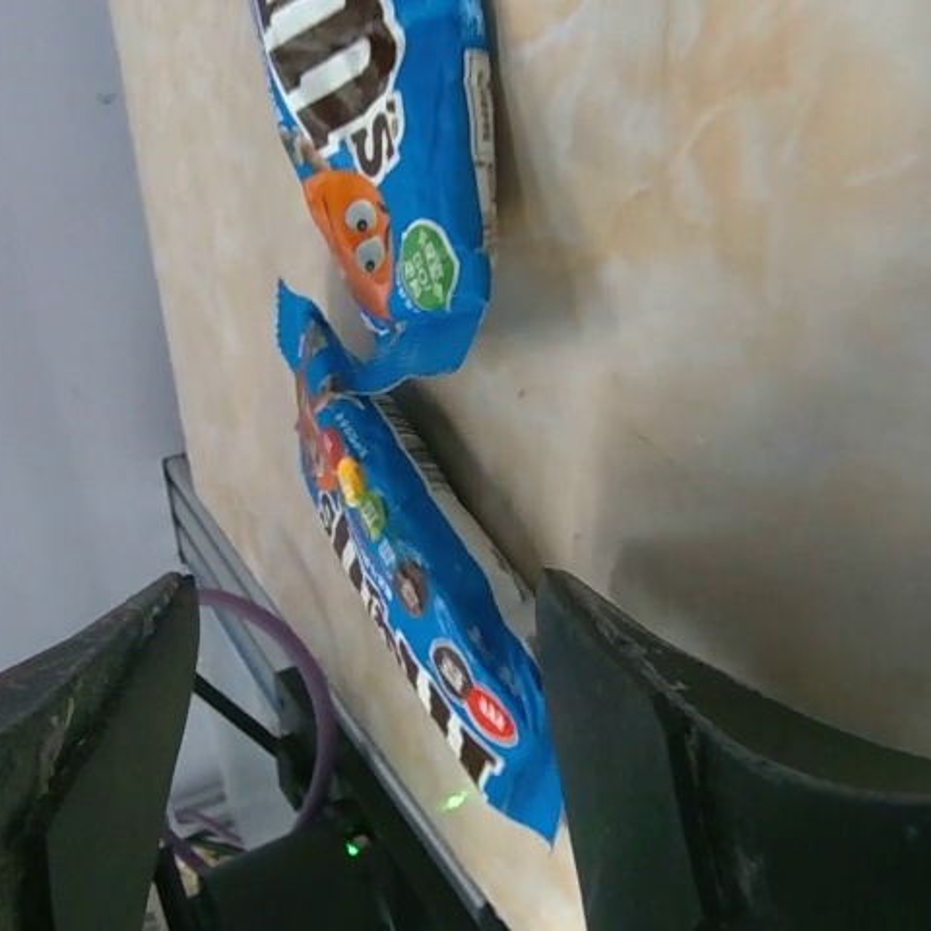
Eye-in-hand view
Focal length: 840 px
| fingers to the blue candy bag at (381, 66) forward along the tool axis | 2.6 inches |
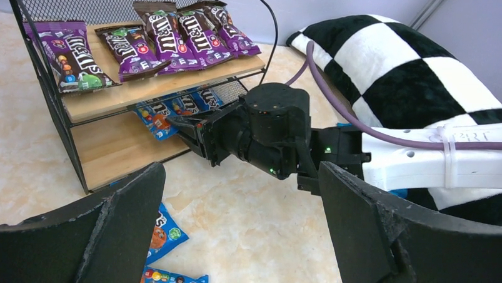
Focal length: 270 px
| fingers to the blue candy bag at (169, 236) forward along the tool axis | 2.0 inches |
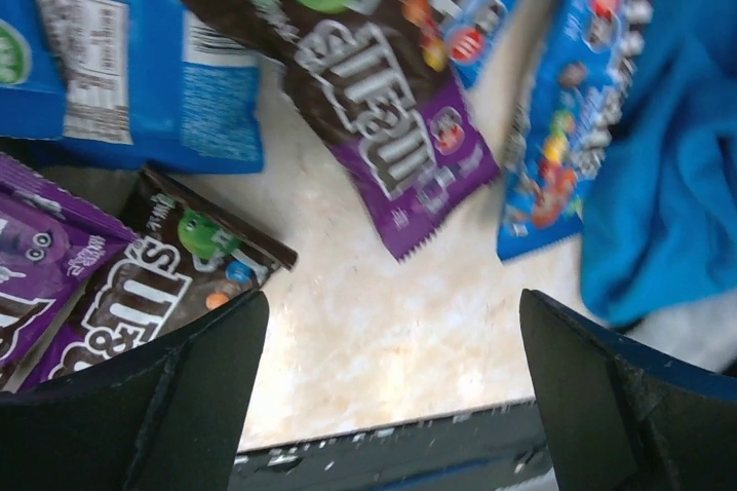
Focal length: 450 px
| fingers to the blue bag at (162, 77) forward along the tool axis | 1.0 inches |
